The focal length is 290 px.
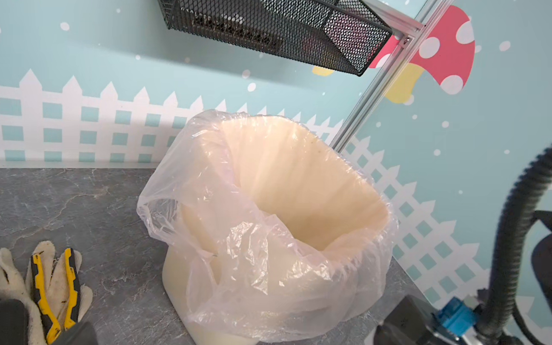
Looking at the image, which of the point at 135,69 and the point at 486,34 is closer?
the point at 135,69

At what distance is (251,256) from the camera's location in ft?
0.701

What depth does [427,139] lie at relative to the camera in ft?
2.604

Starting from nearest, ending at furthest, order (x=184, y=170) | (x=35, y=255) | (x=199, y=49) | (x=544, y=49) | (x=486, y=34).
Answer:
(x=184, y=170) < (x=35, y=255) < (x=199, y=49) < (x=544, y=49) < (x=486, y=34)

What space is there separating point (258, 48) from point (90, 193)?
0.379 meters

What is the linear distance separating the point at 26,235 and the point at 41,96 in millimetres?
220

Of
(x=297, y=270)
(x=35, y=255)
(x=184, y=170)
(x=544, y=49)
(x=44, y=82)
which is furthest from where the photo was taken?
(x=544, y=49)

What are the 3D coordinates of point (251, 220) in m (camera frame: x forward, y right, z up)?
(0.225, -0.021, -0.036)

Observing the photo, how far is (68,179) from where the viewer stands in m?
0.475

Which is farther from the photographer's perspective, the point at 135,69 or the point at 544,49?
the point at 544,49

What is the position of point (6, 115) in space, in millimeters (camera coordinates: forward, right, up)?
(418, -455, 91)

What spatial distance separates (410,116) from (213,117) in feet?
2.169

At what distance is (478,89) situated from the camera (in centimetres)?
71.6

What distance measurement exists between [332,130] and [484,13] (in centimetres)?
41.8

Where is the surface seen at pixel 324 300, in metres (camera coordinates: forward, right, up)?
(0.230, 0.036, -0.094)

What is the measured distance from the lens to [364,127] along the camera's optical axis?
928 millimetres

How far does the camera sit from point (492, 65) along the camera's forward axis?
698 millimetres

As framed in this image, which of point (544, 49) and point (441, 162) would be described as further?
point (441, 162)

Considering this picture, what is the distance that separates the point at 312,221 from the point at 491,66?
0.550 metres

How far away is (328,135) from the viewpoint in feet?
3.163

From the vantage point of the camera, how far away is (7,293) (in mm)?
296

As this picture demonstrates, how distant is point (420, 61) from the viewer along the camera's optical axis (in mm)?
809

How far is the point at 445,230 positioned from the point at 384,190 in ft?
0.569
